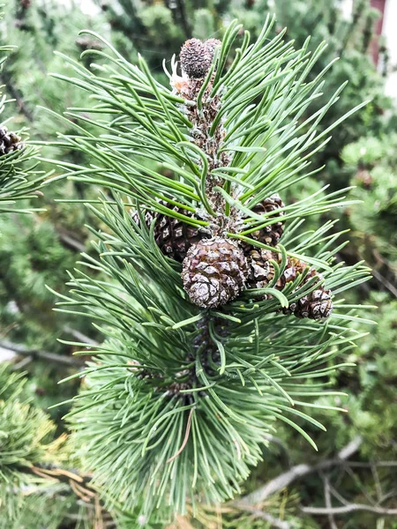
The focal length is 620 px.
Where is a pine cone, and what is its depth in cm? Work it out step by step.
Position in the image: (290, 272)
Opposite edges: (247, 255), (331, 311)
Size in the image = sqrt((331 - 247)**2 + (311 - 255)**2) = 101 px
Real size ~ 4.4 cm
Depth = focal length * real size / size in the image = 620 * 4.4 / 101 = 27.0 cm
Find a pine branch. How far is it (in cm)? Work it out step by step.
Position in the image: (153, 271)
Opposite edges: (184, 511), (234, 21)
Size in the image = sqrt((234 - 184)**2 + (511 - 21)**2) = 493 px
Real size ~ 22.2 cm
Depth = focal length * real size / size in the image = 620 * 22.2 / 493 = 27.9 cm
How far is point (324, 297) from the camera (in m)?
0.267
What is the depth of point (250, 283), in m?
0.275
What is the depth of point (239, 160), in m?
0.272
